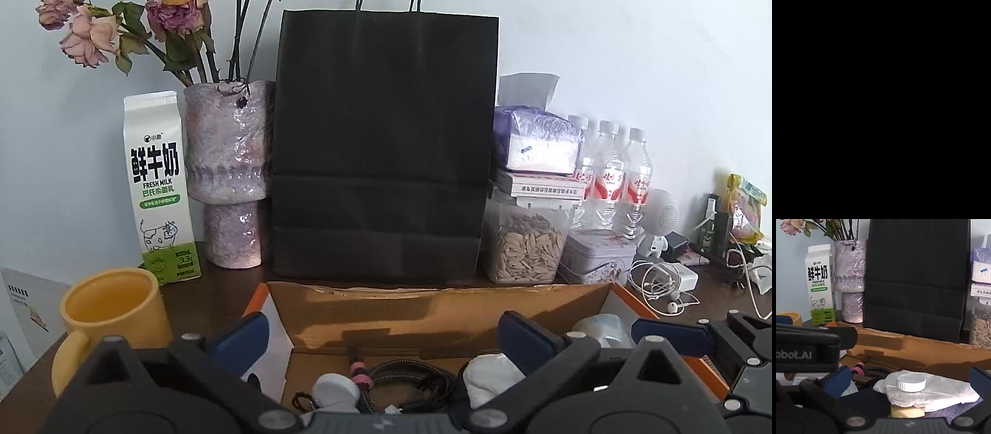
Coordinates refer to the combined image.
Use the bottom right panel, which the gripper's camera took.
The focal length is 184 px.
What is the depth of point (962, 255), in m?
0.344
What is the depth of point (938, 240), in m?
0.361
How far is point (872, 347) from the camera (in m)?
0.320
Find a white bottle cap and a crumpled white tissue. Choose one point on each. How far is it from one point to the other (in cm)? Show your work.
White bottle cap: pixel (911, 382), depth ≈ 18.0 cm
Crumpled white tissue: pixel (935, 390), depth ≈ 17.2 cm
Offset across the image ≈ 2.4 cm
Depth offset = 18.0 - 17.2 = 0.8 cm
Total distance = sqrt(offset across the image^2 + depth offset^2) = sqrt(2.4^2 + 0.8^2) = 2.5 cm
